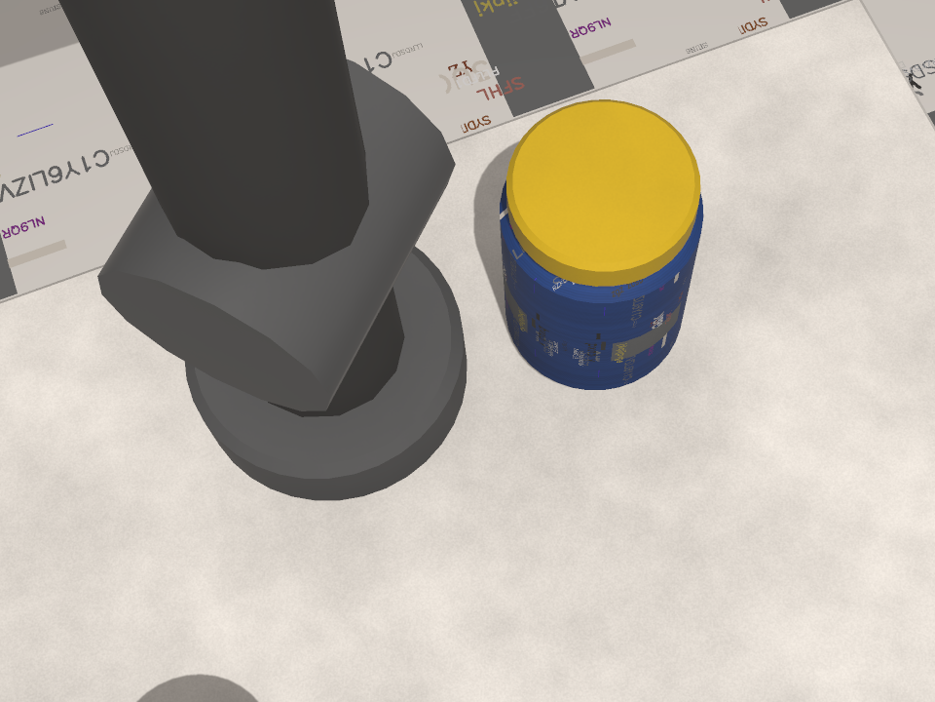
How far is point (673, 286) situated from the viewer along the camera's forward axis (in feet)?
1.566

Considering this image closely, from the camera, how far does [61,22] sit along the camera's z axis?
145.1cm

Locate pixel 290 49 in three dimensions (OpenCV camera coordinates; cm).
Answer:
(-3.8, -6.4, 31.9)

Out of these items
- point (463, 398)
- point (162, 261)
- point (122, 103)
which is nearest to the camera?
point (122, 103)

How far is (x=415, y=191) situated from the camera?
429 mm

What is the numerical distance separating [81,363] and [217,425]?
0.079 meters

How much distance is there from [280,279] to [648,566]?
0.628ft

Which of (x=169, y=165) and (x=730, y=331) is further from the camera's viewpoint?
(x=730, y=331)

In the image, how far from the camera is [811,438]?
21.11 inches

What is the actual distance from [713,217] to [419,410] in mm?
145

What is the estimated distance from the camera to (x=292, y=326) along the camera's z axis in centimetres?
40.1

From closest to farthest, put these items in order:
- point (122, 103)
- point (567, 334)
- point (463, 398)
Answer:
1. point (122, 103)
2. point (567, 334)
3. point (463, 398)

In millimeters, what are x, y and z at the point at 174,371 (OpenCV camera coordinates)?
(-110, 8, 558)

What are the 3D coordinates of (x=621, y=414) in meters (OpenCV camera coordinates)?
(0.056, 0.023, 0.543)

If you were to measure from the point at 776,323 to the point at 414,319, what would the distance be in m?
0.137

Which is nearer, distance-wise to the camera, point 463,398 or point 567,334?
point 567,334

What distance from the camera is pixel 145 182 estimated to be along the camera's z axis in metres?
1.380

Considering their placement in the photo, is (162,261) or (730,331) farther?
(730,331)

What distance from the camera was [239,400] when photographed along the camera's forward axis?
51.5 centimetres

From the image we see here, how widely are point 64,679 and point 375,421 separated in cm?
14.1

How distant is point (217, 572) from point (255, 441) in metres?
0.054

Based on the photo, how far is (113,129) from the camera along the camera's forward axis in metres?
1.403

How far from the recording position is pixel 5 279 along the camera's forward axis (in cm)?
135.0
